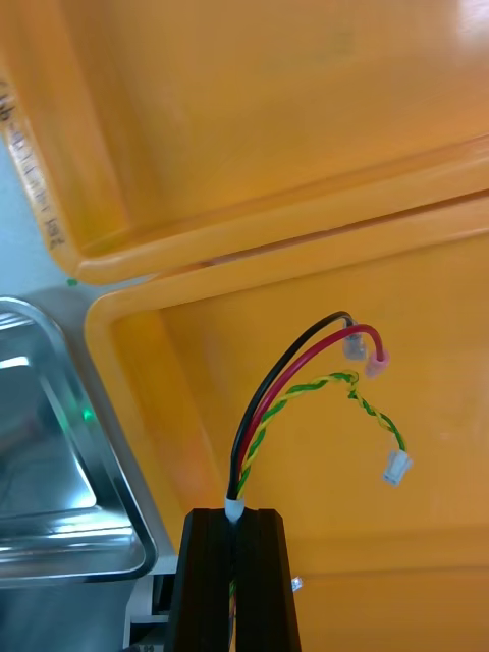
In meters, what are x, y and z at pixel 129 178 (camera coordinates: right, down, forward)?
(-0.067, -0.093, 0.253)

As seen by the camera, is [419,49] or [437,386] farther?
[437,386]

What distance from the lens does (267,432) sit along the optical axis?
0.300m

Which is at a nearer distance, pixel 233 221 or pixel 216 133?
pixel 233 221

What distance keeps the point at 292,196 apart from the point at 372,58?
81 millimetres

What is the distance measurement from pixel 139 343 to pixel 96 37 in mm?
179

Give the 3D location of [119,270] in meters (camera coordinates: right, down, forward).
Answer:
(-0.059, -0.028, 0.205)

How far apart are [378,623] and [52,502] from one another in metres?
0.295

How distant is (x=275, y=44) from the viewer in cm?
21.5

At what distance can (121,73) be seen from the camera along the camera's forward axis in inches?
9.15

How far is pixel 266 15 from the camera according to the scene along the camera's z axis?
211 millimetres

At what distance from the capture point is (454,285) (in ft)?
0.799

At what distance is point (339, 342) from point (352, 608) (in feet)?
0.747

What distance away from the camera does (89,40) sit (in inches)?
9.02

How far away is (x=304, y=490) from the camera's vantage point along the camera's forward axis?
0.313 metres

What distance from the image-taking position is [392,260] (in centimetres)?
24.4
